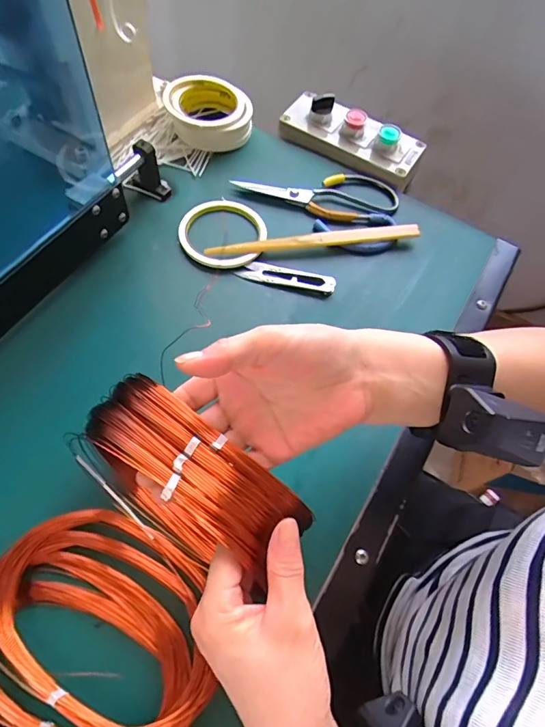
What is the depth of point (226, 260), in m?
0.455
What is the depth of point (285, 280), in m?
0.434
